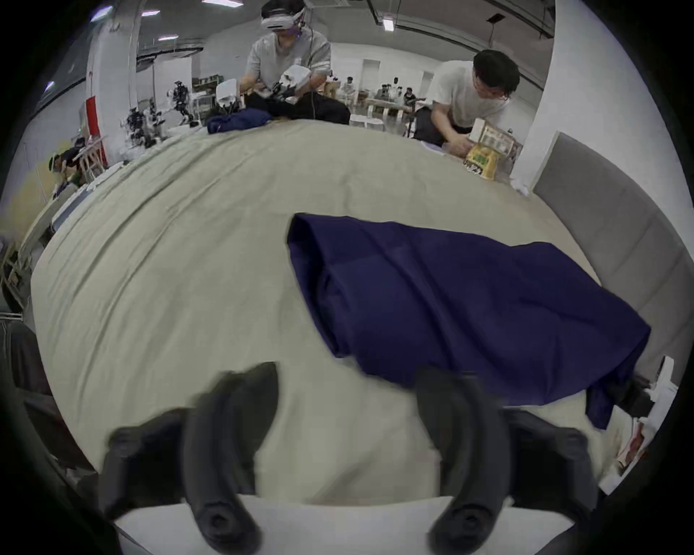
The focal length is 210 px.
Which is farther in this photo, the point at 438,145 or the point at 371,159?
the point at 438,145

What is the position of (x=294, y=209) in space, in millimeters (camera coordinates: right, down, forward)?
(-71, -91, 256)

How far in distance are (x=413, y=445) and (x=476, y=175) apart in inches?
28.34

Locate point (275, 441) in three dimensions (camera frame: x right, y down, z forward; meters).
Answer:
(-0.048, 0.110, 0.105)

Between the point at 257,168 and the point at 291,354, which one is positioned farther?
the point at 257,168

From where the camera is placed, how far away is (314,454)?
0.103 m

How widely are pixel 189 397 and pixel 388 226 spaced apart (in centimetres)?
24.4

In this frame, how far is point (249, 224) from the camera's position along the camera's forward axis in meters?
0.228

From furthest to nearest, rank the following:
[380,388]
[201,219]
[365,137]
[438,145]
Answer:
[438,145], [365,137], [201,219], [380,388]

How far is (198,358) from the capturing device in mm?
127

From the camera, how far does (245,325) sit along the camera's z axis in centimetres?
15.2

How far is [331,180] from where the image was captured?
32.0cm

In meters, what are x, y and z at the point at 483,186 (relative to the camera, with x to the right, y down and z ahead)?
(0.388, -0.264, 0.469)

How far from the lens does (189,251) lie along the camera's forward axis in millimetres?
193

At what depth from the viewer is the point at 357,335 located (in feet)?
0.463

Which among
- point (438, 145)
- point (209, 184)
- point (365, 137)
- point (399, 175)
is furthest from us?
point (438, 145)

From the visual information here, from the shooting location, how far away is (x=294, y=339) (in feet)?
0.498

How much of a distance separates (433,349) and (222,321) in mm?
172

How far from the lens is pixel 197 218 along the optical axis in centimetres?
22.9

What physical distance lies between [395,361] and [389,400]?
0.030 meters

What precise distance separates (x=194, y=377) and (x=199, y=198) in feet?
0.908

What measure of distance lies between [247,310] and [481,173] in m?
0.775
